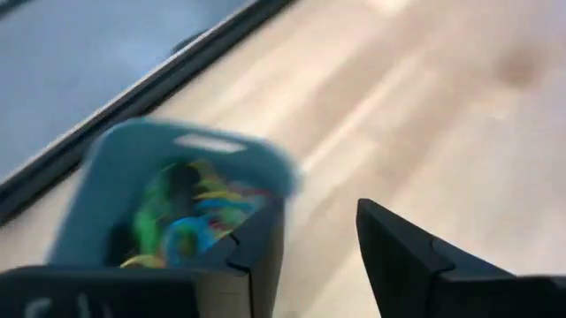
1. The bin at (x=105, y=168) or point (x=399, y=230), farther from camera?
A. point (x=399, y=230)
B. the bin at (x=105, y=168)
B
2. please estimate depth for point (x=337, y=55)
A. 13 in
B. 7 in
A
3. Straight-line distance, point (x=149, y=191) to point (x=121, y=247)?
A. 2 in
B. 1 in
A
4. Where along the depth axis is point (x=121, y=247), counting from the camera?
A. 9 in
B. 15 in
C. 5 in
D. 26 in
A
5. Tell me how much more distant point (x=172, y=58) is than point (x=219, y=281).
A. 4 in
B. 6 in
C. 9 in
C
6. distance from camera to point (x=149, y=191)?
A. 2 in
B. 1 in
C. 5 in
D. 10 in
D
